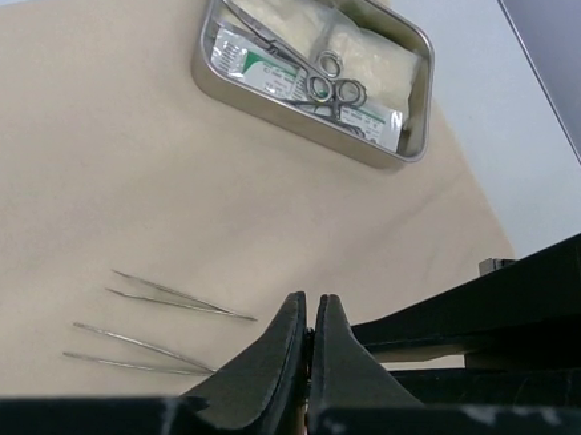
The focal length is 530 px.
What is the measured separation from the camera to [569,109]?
0.767m

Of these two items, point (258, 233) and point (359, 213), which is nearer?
point (258, 233)

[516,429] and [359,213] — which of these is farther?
[359,213]

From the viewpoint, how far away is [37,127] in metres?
0.389

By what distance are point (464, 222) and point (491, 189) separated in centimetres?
7.7

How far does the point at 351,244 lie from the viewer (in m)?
0.493

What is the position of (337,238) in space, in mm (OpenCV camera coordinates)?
(44, 20, 487)

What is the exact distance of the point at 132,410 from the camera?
1.31 inches

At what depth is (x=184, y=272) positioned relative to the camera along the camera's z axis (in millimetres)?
412

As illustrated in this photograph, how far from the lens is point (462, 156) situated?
0.601 metres

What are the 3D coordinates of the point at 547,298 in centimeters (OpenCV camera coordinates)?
(6.9, 2.2, 13.3)

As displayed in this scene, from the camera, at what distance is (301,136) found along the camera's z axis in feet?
1.628

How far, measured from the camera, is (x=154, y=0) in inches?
18.03

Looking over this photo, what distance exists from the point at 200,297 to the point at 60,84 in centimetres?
18.8

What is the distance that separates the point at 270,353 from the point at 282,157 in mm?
392

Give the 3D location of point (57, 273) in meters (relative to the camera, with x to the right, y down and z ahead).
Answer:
(-0.159, 0.039, 0.370)

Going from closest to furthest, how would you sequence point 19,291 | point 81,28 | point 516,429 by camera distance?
point 516,429, point 19,291, point 81,28

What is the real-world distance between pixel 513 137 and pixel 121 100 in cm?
48.7

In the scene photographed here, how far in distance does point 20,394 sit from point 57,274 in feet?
0.262

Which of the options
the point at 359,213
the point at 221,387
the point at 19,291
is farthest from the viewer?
the point at 359,213

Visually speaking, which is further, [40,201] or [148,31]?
[148,31]

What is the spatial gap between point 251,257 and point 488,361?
29.3cm

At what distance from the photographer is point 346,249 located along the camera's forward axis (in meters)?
0.489
